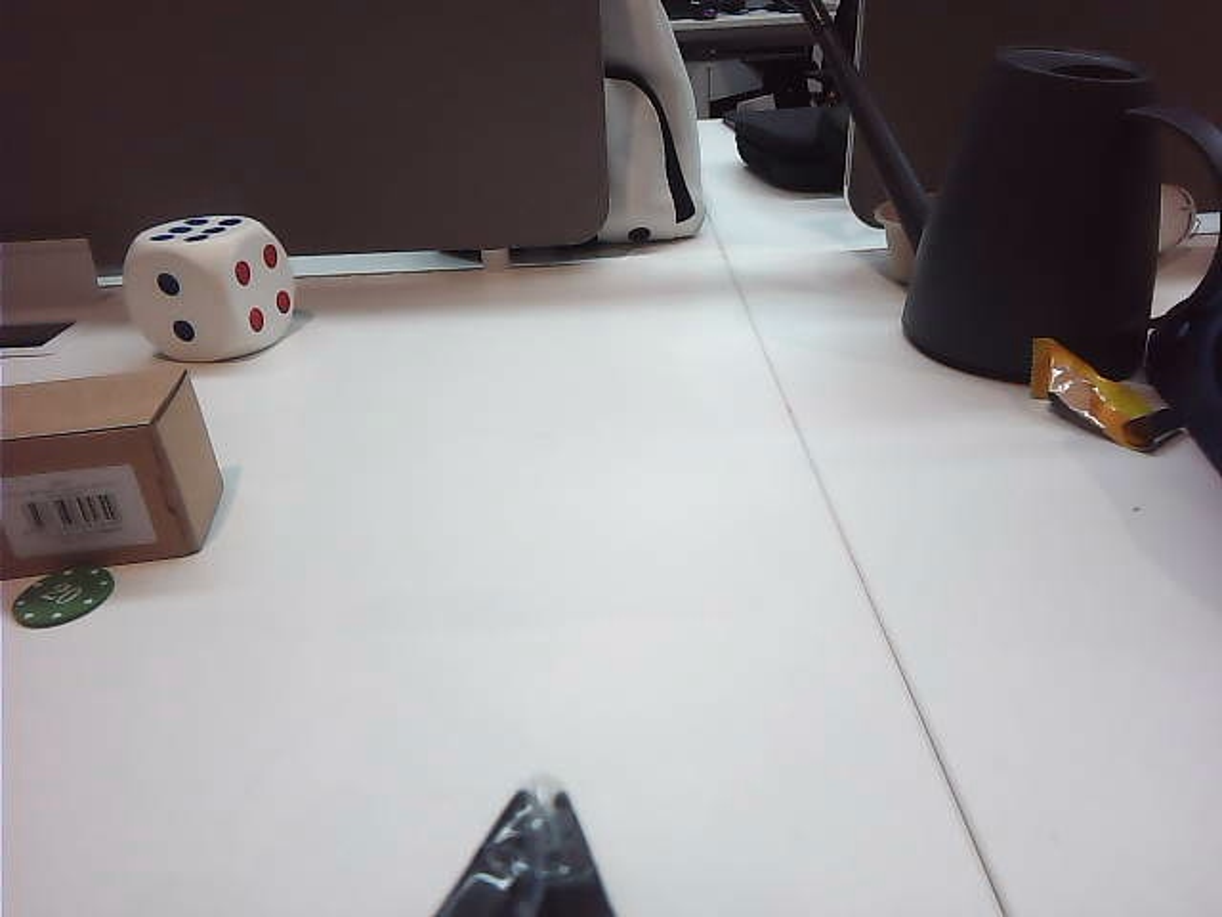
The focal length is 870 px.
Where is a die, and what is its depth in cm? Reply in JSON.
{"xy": [209, 285], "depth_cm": 56.2}
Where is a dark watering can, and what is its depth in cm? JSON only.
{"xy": [1041, 209], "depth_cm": 47.6}
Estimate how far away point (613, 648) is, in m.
0.33
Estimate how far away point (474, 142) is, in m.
0.69
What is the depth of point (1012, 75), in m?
0.47
